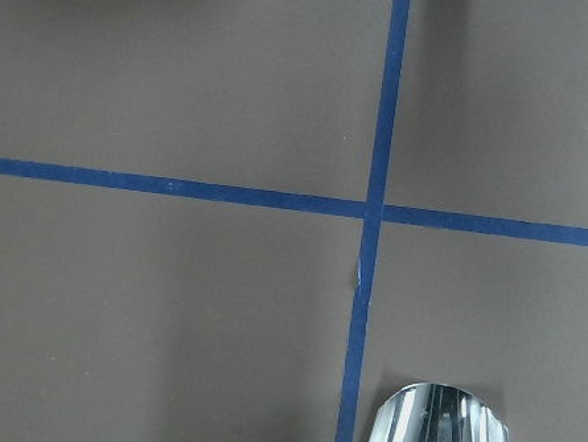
Measured from the camera, the spot at pixel (156, 216) is 37.7 centimeters away.
From the spot at pixel (156, 216) to the spot at pixel (325, 369) it is 13.7 centimeters.
The spot at pixel (551, 414) sits 33.9 centimeters from the camera.
Measured from the camera, the spot at pixel (208, 123) is 37.6 centimeters away.
The spot at pixel (253, 383) is at a depth of 36.3 centimeters.
The camera is separated from the spot at pixel (360, 159) by 36.3 centimeters.
